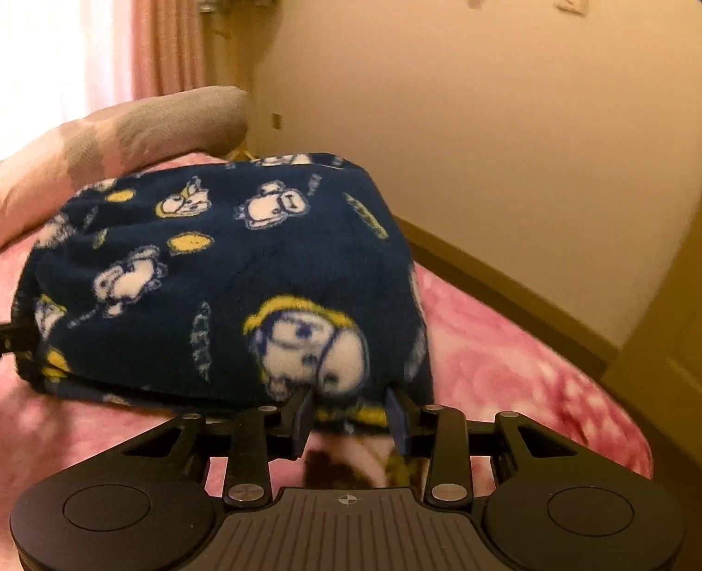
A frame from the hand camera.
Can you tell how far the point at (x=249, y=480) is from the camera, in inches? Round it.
2
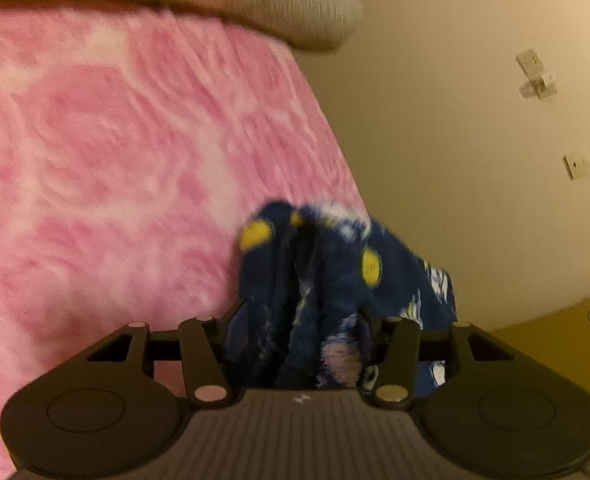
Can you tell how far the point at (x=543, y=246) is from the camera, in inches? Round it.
36
